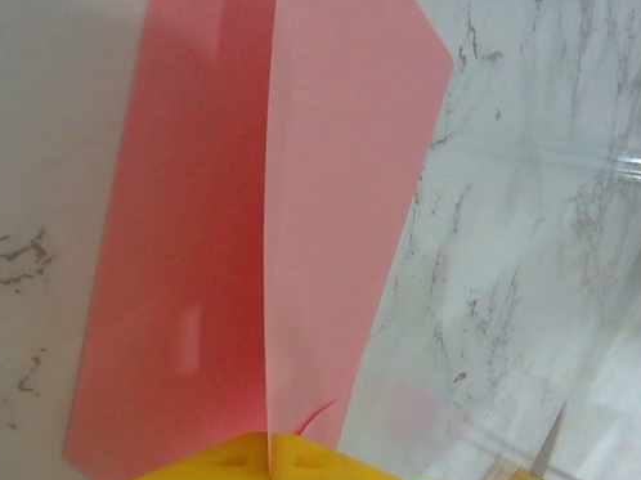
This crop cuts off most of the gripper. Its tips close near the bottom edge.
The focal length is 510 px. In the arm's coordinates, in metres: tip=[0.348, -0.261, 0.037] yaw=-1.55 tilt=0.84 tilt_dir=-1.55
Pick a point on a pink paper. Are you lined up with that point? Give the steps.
Pink paper: pixel (214, 344)
Going straight down, the gripper lands at: (197, 408)
Offset right in the picture ≈ 0.007 m
Offset up in the picture ≈ 0.014 m
Picture right, in the arm's axes = (cos(yaw), sin(yaw)) = (cos(-1.55), sin(-1.55)) = (0.021, -1.000)
Picture up, in the arm's axes = (-sin(yaw), cos(yaw)) = (1.000, 0.021)
Move = offset right × picture right + offset up × picture up = 0.007 × (0.021, -1.000) + 0.014 × (1.000, 0.021) = (0.014, -0.007) m
New position = tip + move = (0.348, -0.261) + (0.014, -0.007) = (0.362, -0.268) m
Distance to move = √(0.014² + (-0.007)²) = 0.016 m
Lined up (within 0.02 m)? 0.016 < 0.02, so yes
